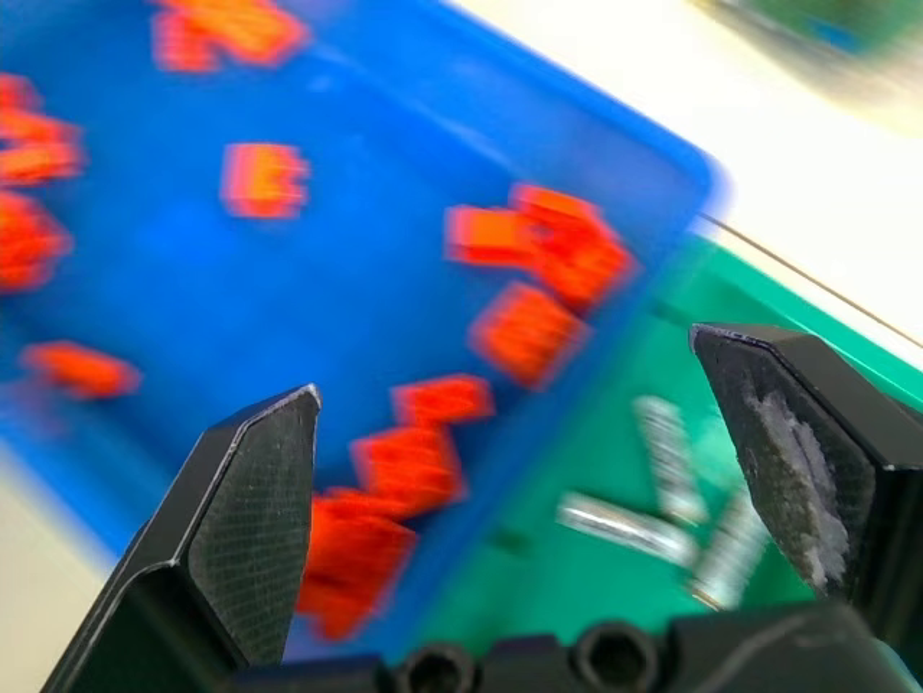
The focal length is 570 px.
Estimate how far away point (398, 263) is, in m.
0.243
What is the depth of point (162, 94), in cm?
25.8
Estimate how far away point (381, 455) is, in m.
0.200
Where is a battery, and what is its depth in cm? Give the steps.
Location: (592, 516)
Edge pixels: (560, 505), (697, 551)
Span in the image = √((697 - 560)² + (551 - 505)²) = 145 px
Physical span ≈ 5.2 cm
Depth = focal length × physical span / span in the image = 570 × 5.2 / 145 = 20.4 cm
